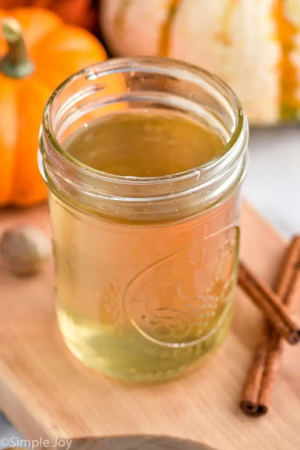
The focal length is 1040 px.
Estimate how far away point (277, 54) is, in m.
0.490
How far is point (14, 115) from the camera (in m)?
0.446
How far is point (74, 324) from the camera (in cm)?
38.6
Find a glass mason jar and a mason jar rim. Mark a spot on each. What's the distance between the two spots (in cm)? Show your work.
Glass mason jar: at (144, 223), depth ≈ 33.9 cm
Mason jar rim: at (156, 69), depth ≈ 37.9 cm
Difference in the image plane ≈ 5.6 cm
Depth difference = 37.9 − 33.9 = 4.0 cm
Distance = √(difference in the image plane² + depth difference²) = √(5.6² + 4.0²) = 6.9 cm
